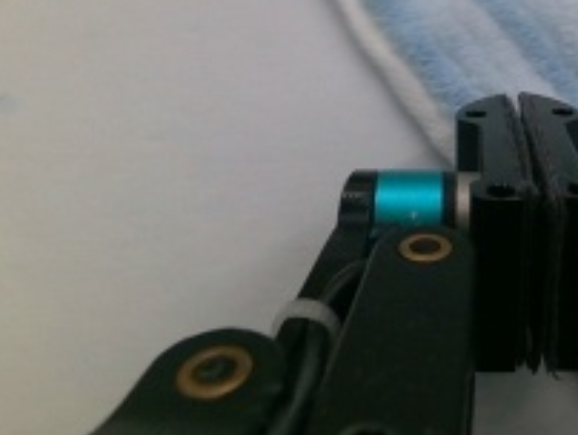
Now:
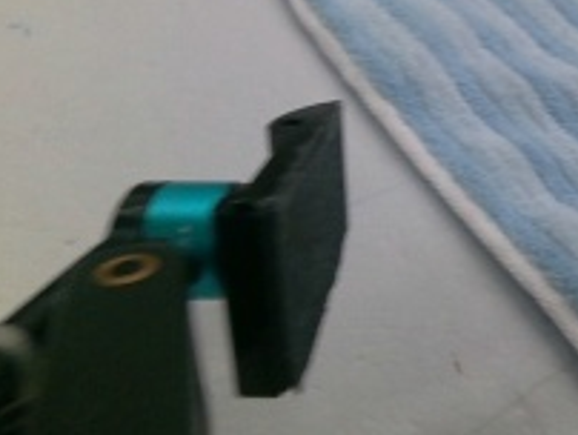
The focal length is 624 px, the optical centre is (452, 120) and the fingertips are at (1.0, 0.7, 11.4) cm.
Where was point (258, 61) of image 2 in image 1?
[305, 115]
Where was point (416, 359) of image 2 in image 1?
out of view
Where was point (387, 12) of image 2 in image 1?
[488, 15]
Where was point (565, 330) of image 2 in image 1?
out of view
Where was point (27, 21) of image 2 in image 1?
[7, 88]
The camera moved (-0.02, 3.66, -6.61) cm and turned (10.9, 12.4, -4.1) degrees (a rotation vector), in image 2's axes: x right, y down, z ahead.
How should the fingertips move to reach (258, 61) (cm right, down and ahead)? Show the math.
In image 1: (305, 115)
Lens distortion: small
With the camera's turn undone = (305, 115) rotated by (-10.9, -12.4, 4.1) degrees = (145, 223)
Shift in y = 223 − 61 = 162 px
Pixels from centre = 223 − 120 = 103 px
Depth = (focal length × move down − pixels from centre × move ahead) ÷ shift = (624 × 3.66 − 103 × (-6.61)) ÷ 162 = (2283.84 − (-680.83)) ÷ 162 = 2964.67 ÷ 162 = 18.3 cm
Right of the camera = (x − centre x) × depth ÷ focal length = (258 − 452) × 18.3 ÷ 624 = -5.7 cm
Down from the camera = (y − centre y) × depth ÷ focal length = (61 − 120) × 18.3 ÷ 624 = -1.7 cm
From the fingertips = (right, down, depth) − fingertips = (-5.7, -1.7, 18.3) − (1.0, 0.7, 11.4) = (-6.7, -2.4, 6.9) cm
Would closing now pinch that exact spot? no
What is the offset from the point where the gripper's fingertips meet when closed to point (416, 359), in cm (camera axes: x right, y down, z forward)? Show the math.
In image 1: out of view, so can't triangulate
Depth ≈ 12.9 cm
Right of the camera = (x − centre x) × depth ÷ focal length = (416 − 452) × 12.9 ÷ 624 = -0.7 cm
Down from the camera = (y − centre y) × depth ÷ focal length = (359 − 120) × 12.9 ÷ 624 = 4.9 cm
From the fingertips = (right, down, depth) − fingertips = (-0.7, 4.9, 12.9) − (1.0, 0.7, 11.4) = (-1.7, 4.2, 1.5) cm
Would closing now pinch that exact spot? no
